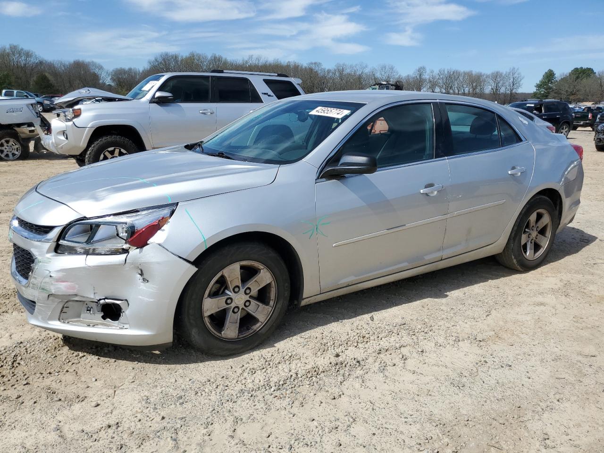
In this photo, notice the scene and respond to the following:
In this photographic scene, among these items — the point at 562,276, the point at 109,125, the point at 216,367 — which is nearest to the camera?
the point at 216,367

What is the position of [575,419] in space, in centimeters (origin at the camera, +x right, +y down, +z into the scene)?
(145, 102, 269)

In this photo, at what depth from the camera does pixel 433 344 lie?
11.3 ft

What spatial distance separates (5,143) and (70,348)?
11.8 m

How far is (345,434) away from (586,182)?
31.3ft

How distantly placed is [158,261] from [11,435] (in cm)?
109

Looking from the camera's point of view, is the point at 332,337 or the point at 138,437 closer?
the point at 138,437

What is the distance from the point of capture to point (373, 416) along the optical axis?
266 cm

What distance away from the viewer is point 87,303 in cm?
289

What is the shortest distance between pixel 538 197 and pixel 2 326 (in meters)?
4.56

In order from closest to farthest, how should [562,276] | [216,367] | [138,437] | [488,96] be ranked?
1. [138,437]
2. [216,367]
3. [562,276]
4. [488,96]

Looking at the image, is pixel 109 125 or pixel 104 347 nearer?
pixel 104 347

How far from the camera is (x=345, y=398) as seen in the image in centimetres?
282

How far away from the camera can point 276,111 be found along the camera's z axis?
4293mm

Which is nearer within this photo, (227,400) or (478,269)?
(227,400)

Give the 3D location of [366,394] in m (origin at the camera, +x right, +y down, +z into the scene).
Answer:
(0.36, 0.95, 2.87)

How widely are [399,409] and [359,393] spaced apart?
0.25 meters

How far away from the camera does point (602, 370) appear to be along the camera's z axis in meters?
3.17

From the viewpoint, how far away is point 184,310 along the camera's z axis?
2943mm

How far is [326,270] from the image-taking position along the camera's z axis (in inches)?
137

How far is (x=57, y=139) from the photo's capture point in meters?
8.85

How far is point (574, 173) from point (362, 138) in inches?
105

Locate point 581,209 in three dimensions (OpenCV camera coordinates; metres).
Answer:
(4.21, -0.26, 7.64)
